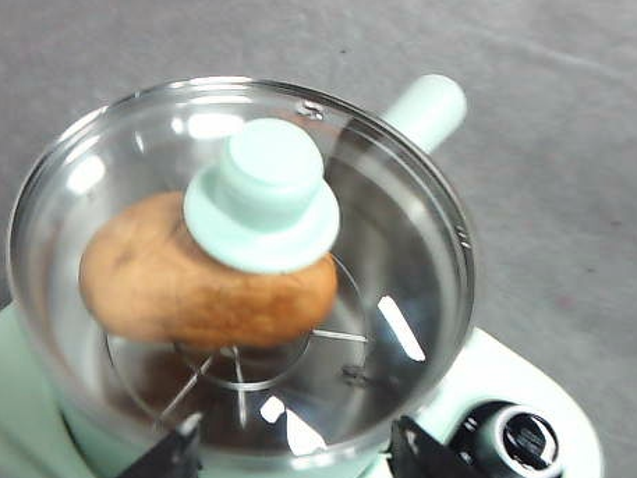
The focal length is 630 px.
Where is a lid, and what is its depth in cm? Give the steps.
Location: (99, 176)
Opposite edges: (8, 259), (471, 282)
Apparent size = √((471 - 8)² + (282 - 259)²) = 464 px
Physical size ≈ 15.4 cm
Distance = focal length × physical size / apparent size = 630 × 15.4 / 464 = 20.9 cm
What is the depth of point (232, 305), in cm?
22.2
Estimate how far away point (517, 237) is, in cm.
43.4
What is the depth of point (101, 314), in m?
0.216
